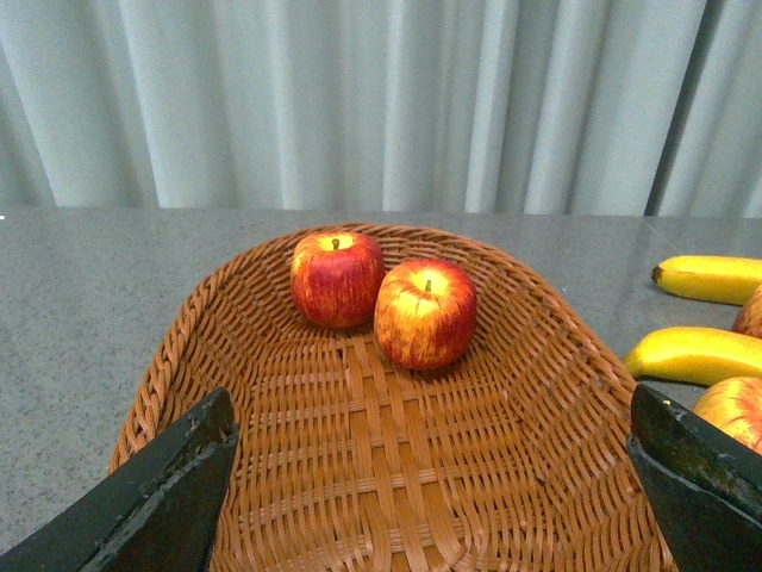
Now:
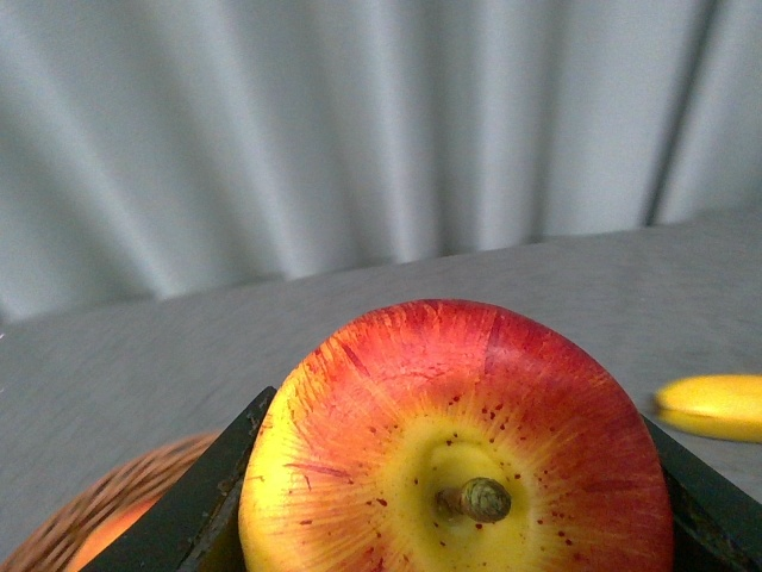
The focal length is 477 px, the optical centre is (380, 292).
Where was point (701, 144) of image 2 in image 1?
[691, 152]
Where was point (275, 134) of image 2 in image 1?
[405, 94]
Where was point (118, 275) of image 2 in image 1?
[247, 194]
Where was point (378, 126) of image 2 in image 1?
[473, 103]
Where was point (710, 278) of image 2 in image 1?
[695, 242]
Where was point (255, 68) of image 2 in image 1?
[406, 46]
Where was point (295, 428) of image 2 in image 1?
moved
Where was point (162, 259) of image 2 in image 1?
[294, 178]
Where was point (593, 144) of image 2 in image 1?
[617, 143]
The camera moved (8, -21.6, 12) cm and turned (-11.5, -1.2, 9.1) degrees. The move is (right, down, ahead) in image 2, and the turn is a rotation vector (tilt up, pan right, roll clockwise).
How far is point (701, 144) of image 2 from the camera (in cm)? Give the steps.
In image 1: (691, 152)
Lens distortion: small
Corrected for the turn = (691, 152) rotated by (11.5, 1.2, -9.1) degrees = (700, -19)
Parallax in y = -19 − 144 = -163 px
Pixels from centre = -19 − 292 = -311 px
Depth = (focal length × move down − pixels from centre × move ahead) / parallax = (477 × (-21.6) − (-311) × 12) / (-163) = (-10303.2 − (-3732)) / (-163) = -6571.2 / (-163) = 40.3 cm
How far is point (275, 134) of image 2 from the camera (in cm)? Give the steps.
In image 1: (405, 94)
Lens distortion: small
Corrected for the turn = (405, 94) rotated by (11.5, 1.2, -9.1) degrees = (375, -33)
Parallax in y = -33 − 134 = -167 px
Pixels from centre = -33 − 292 = -325 px
Depth = (focal length × move down − pixels from centre × move ahead) / parallax = (477 × (-21.6) − (-325) × 12) / (-167) = (-10303.2 − (-3900)) / (-167) = -6403.2 / (-167) = 38.3 cm
